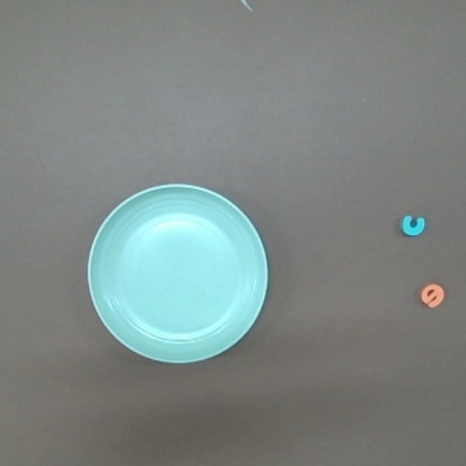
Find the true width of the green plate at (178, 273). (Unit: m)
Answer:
0.199
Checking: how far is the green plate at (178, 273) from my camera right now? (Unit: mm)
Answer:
609
